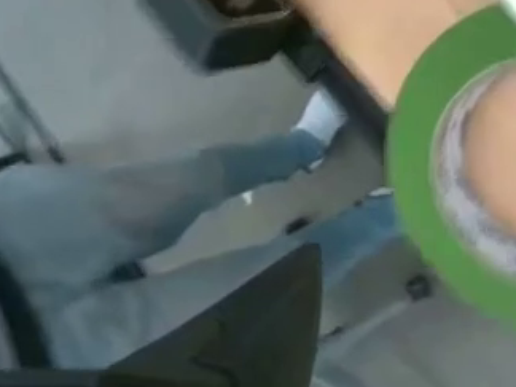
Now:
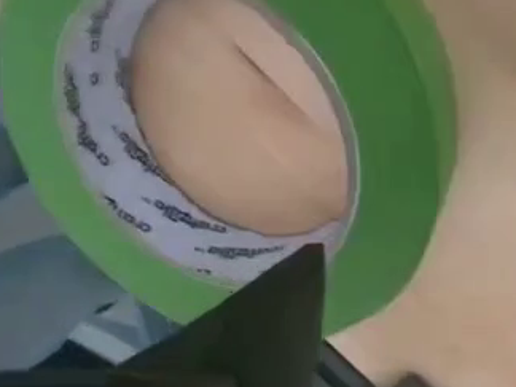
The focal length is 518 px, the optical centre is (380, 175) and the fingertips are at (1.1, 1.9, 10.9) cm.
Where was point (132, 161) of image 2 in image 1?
[459, 187]
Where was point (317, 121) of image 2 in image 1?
out of view
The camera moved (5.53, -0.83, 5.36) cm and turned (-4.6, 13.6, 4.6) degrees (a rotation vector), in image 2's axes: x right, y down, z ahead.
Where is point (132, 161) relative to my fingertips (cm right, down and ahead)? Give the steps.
In image 1: (459, 187)
Lens distortion: small
With the camera's turn undone = (459, 187) rotated by (4.6, -13.6, -4.6) degrees = (334, 144)
Shift in x = 334 − 132 = 202 px
Pixels from centre = 334 − 380 = -46 px
Depth = (focal length × move right − pixels from centre × move ahead) ÷ shift = (518 × 5.53 − (-46) × 5.36) ÷ 202 = (2864.54 − (-246.56)) ÷ 202 = 3111.1 ÷ 202 = 15.4 cm
Right of the camera = (x − centre x) × depth ÷ focal length = (132 − 380) × 15.4 ÷ 518 = -7.4 cm
Down from the camera = (y − centre y) × depth ÷ focal length = (161 − 175) × 15.4 ÷ 518 = -0.4 cm
Offset = (right, down, depth) − fingertips = (-7.4, -0.4, 15.4) − (1.1, 1.9, 10.9) = (-8.5, -2.3, 4.5) cm
If I closed now, would that point be between the fingertips? no
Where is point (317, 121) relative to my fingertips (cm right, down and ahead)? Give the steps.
In image 1: out of view, so can't triangulate
Depth ≈ 13.8 cm
Right of the camera = (x − centre x) × depth ÷ focal length = (317 − 380) × 13.8 ÷ 518 = -1.7 cm
Down from the camera = (y − centre y) × depth ÷ focal length = (121 − 175) × 13.8 ÷ 518 = -1.4 cm
Offset = (right, down, depth) − fingertips = (-1.7, -1.4, 13.8) − (1.1, 1.9, 10.9) = (-2.8, -3.3, 2.9) cm
If I closed now, would that point be between the fingertips? no
